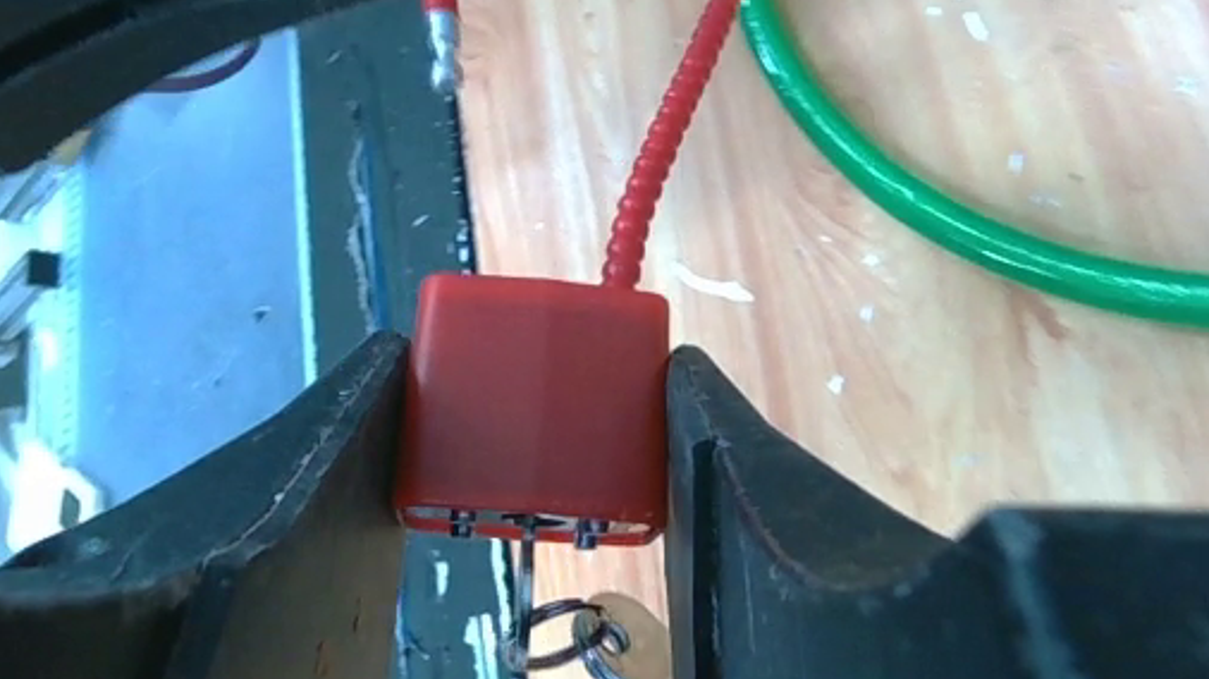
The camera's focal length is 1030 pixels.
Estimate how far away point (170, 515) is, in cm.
8.7
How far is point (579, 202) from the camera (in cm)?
36.7
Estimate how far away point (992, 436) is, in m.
0.245
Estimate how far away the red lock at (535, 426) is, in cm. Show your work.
Physical span ≈ 3.0 cm
Opposite edges: (529, 524), (546, 281)
Span in the image = √((546 - 529)² + (524 - 281)²) = 244 px
Depth = focal length · physical span / span in the image = 1030 · 3.0 / 244 = 12.7 cm
